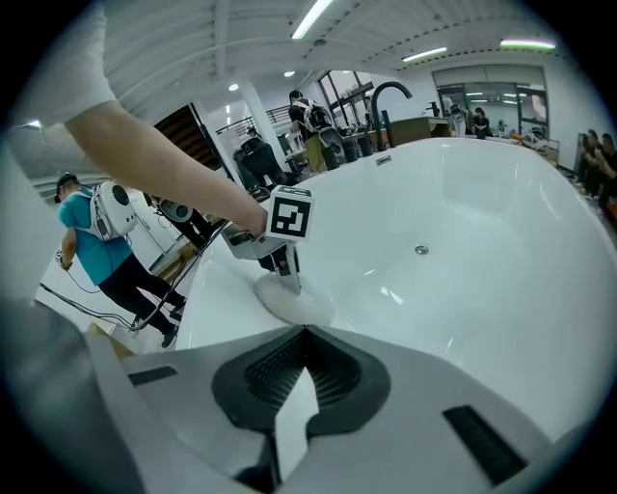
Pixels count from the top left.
[request] Which is closest to the camera between the spot seen at (295, 305) and the spot at (353, 287)?
[reply] The spot seen at (295, 305).
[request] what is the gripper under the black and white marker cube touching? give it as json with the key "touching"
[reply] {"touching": "a pale, rounded pad-like object against the tub"}
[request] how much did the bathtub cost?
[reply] i can't tell the bathtub's price from a photo.
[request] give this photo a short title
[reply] working inside a white bathtub
